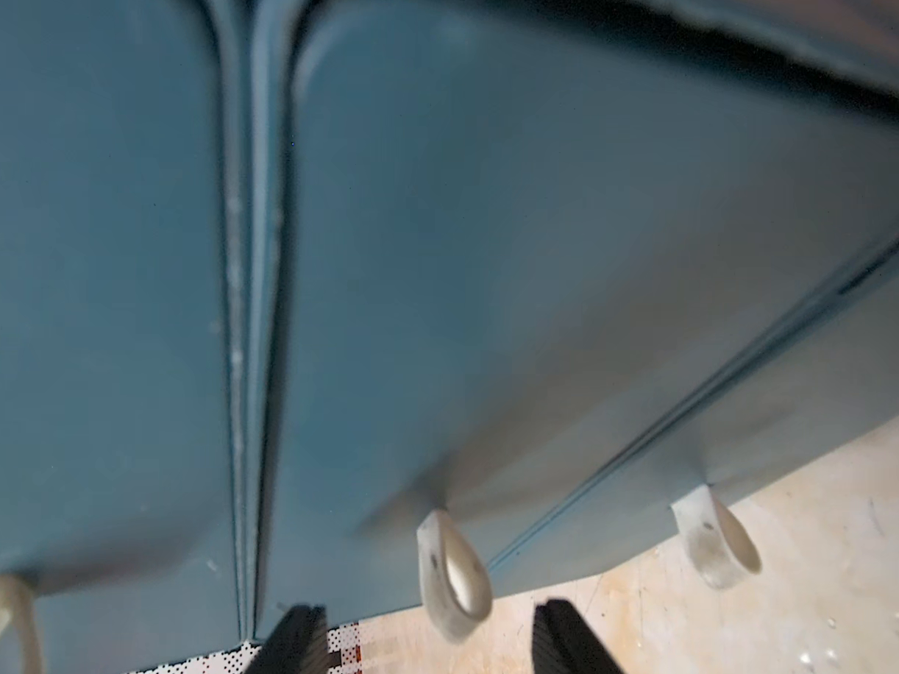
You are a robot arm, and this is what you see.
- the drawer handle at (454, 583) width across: 14 mm.
